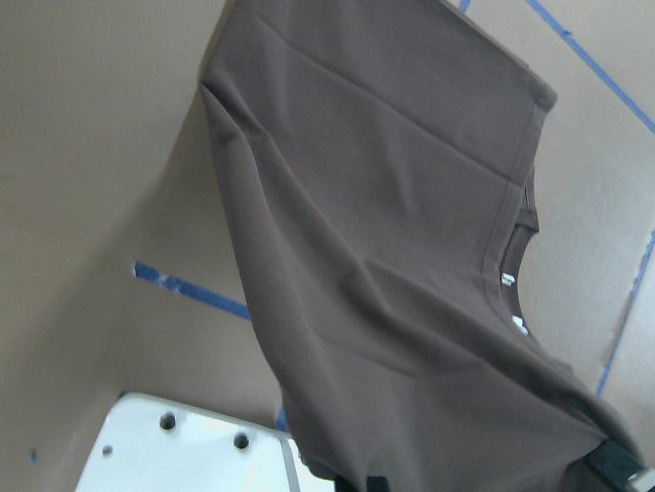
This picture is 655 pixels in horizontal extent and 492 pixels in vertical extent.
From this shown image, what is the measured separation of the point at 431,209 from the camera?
1.455 feet

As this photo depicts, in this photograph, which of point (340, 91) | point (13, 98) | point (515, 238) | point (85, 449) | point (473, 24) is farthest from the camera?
point (515, 238)

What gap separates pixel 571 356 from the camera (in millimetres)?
548

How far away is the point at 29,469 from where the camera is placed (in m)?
0.318

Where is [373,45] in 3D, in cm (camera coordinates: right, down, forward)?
(3.8, -17.3, 40.7)

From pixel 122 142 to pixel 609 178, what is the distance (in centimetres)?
52.4

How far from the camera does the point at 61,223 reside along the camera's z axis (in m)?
0.318

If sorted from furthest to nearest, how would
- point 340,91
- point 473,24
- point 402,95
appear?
1. point 473,24
2. point 402,95
3. point 340,91

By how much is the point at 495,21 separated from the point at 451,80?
0.279ft

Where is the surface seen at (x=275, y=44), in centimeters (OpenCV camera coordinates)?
(-4.1, -15.9, 37.1)

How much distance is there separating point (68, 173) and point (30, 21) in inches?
3.88

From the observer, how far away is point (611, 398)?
22.98 inches

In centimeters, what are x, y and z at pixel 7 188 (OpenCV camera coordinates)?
(-20.5, -3.9, 30.3)

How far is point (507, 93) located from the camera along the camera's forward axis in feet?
1.565

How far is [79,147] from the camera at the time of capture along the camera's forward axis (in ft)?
1.048

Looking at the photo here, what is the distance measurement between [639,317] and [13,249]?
669mm

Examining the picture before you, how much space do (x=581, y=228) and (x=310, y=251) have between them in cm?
34.8

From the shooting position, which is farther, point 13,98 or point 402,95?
point 402,95

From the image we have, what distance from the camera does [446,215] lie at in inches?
17.83

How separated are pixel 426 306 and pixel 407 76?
0.204 metres

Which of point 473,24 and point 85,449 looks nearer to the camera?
point 85,449

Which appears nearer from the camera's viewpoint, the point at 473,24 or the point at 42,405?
the point at 42,405

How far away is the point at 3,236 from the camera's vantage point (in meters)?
0.304
